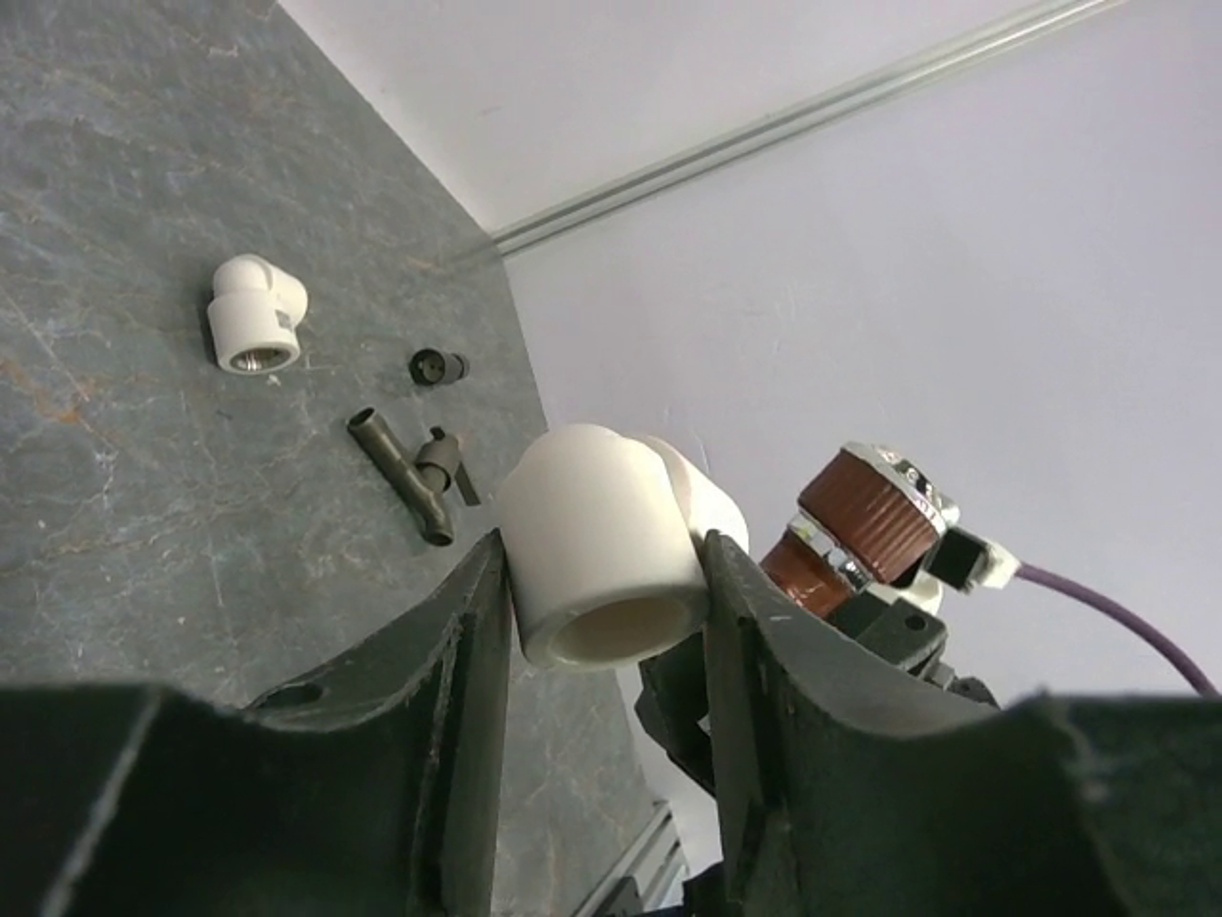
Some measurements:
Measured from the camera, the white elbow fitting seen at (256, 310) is 35.5cm away.
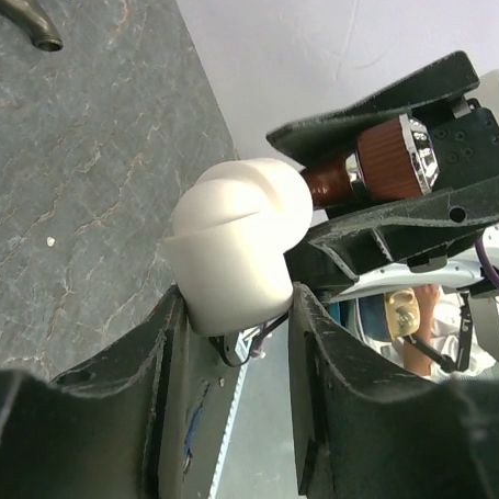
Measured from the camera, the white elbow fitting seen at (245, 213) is 12.2cm away.
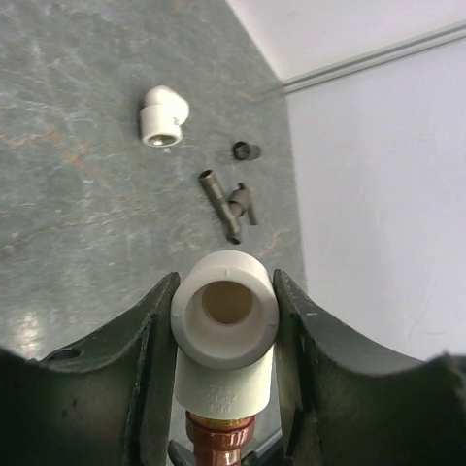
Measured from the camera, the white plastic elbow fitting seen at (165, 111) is 36.0cm away.
